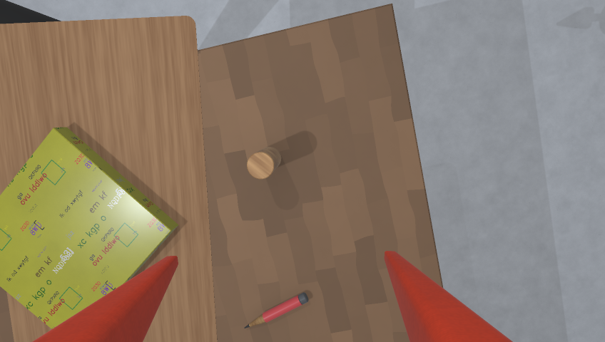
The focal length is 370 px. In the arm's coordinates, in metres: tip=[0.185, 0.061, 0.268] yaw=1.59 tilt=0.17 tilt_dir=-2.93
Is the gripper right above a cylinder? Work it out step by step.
Cylinder: pixel (264, 162)
Where the gripper would land: (307, 160)
Error right in the picture ≈ -0.040 m
Error up in the picture ≈ 0.007 m
Picture right, in the arm's axes = (cos(yaw), sin(yaw)) = (cos(1.59), sin(1.59)) = (-0.019, 1.000)
Picture up, in the arm's axes = (-sin(yaw), cos(yaw)) = (-1.000, -0.019)
Move = error right × picture right + error up × picture up = -0.040 × (-0.019, 1.000) + 0.007 × (-1.000, -0.019) = (-0.006, -0.040) m
Target = tip + move = (0.185, 0.061) + (-0.006, -0.040) = (0.179, 0.021) m
Distance to move = √((-0.006)² + (-0.040)²) = 0.040 m
Lined up (within 0.02 m)? 0.040 ≥ 0.02, so no
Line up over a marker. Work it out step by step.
Marker: pixel (280, 309)
Where the gripper would land: (307, 160)
Error right in the picture ≈ -0.037 m
Error up in the picture ≈ -0.178 m
Picture right, in the arm's axes = (cos(yaw), sin(yaw)) = (cos(1.59), sin(1.59)) = (-0.019, 1.000)
Picture up, in the arm's axes = (-sin(yaw), cos(yaw)) = (-1.000, -0.019)
Move = error right × picture right + error up × picture up = -0.037 × (-0.019, 1.000) + (-0.178) × (-1.000, -0.019) = (0.179, -0.034) m
Target = tip + move = (0.185, 0.061) + (0.179, -0.034) = (0.364, 0.027) m
Distance to move = √(0.179² + (-0.034)²) = 0.182 m
Already lined up (within 0.02 m)? 0.182 ≥ 0.02, so no
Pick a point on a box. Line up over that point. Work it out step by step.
Box: pixel (73, 229)
Where the gripper would land: (307, 160)
Error right in the picture ≈ -0.274 m
Error up in the picture ≈ -0.072 m
Picture right, in the arm's axes = (cos(yaw), sin(yaw)) = (cos(1.59), sin(1.59)) = (-0.019, 1.000)
Picture up, in the arm's axes = (-sin(yaw), cos(yaw)) = (-1.000, -0.019)
Move = error right × picture right + error up × picture up = -0.274 × (-0.019, 1.000) + (-0.072) × (-1.000, -0.019) = (0.077, -0.273) m
Target = tip + move = (0.185, 0.061) + (0.077, -0.273) = (0.262, -0.212) m
Distance to move = √(0.077² + (-0.273)²) = 0.284 m
Already lined up (within 0.02 m)? 0.284 ≥ 0.02, so no
